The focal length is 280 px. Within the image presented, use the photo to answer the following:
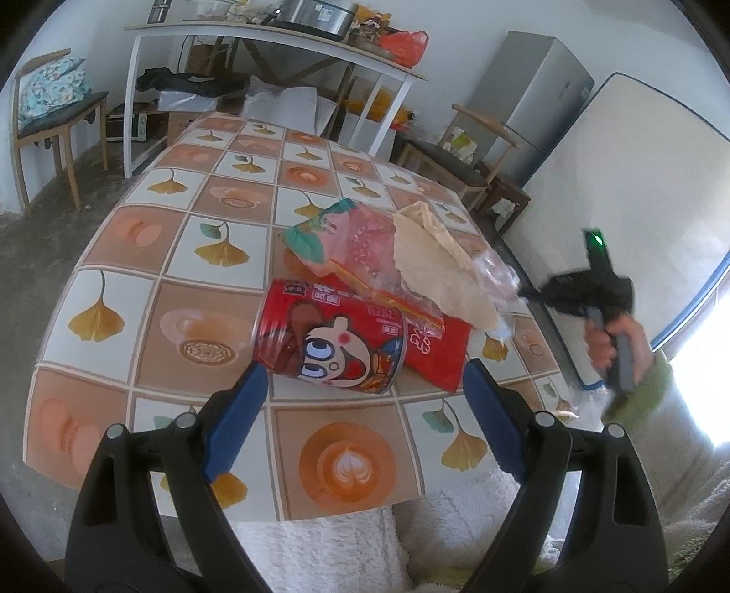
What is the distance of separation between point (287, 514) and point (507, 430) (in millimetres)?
139

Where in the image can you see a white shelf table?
(273, 37)

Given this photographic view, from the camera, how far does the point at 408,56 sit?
933mm

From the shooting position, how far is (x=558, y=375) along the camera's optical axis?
1.057ft

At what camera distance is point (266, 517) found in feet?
0.385

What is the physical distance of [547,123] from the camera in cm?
151.5

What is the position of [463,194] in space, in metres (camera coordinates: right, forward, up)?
(0.434, 1.166, 0.434)

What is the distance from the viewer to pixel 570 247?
1.406 metres

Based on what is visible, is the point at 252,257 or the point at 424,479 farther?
the point at 252,257

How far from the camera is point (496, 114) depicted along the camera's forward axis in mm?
1614

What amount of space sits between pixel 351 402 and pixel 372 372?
0.156 feet

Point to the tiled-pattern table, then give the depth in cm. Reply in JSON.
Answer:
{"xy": [136, 319], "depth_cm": 15.8}

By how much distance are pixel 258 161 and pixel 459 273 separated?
34.8 cm

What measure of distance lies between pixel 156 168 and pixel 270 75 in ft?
5.424

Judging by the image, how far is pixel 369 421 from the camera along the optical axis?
19.0 cm

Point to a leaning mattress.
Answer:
(616, 192)

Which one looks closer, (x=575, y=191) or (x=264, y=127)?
(x=264, y=127)

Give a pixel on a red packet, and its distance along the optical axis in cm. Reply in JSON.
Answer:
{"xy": [438, 355], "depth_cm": 25.7}

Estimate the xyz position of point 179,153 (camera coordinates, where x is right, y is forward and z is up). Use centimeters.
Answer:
(-28.9, 32.2, 21.0)

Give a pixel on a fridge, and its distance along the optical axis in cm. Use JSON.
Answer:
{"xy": [534, 91], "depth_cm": 132.4}

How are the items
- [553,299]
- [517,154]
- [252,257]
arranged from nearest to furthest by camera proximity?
[252,257]
[553,299]
[517,154]

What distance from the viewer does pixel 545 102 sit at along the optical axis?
4.534 feet
